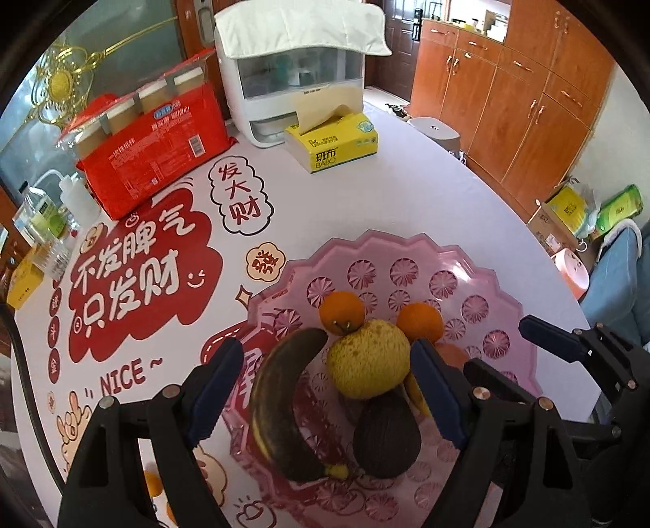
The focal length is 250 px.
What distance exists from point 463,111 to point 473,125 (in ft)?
0.425

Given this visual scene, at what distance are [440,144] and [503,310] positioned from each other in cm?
118.7

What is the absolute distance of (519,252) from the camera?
0.301m

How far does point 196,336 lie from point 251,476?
165 millimetres

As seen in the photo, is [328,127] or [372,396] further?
[328,127]

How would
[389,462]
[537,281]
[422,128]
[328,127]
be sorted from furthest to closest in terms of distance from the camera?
[422,128], [328,127], [537,281], [389,462]

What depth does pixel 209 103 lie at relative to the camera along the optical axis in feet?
1.104

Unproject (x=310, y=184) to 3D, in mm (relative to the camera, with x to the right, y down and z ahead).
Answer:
(-20, -140, 367)

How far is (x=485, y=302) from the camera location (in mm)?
209

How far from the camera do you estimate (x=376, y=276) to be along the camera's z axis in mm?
240

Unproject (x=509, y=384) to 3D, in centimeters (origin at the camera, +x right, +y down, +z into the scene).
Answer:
(9.5, 5.5, 9.2)

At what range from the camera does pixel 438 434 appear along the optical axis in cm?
18.5

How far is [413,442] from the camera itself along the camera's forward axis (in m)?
0.153

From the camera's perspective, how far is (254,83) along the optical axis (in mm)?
301

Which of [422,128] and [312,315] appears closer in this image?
[312,315]

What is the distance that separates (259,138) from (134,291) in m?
0.337

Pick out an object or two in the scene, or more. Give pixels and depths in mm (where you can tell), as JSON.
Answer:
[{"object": "yellow pear", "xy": [368, 358], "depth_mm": 175}, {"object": "pink plastic tray", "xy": [467, 260], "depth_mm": 214}, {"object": "white cloth-covered appliance", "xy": [293, 81], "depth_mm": 331}, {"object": "glass", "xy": [51, 260]}, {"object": "yellow tissue box", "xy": [333, 142], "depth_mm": 347}, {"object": "dark round fruit", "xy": [386, 439], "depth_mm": 155}]

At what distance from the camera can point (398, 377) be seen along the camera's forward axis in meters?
0.179
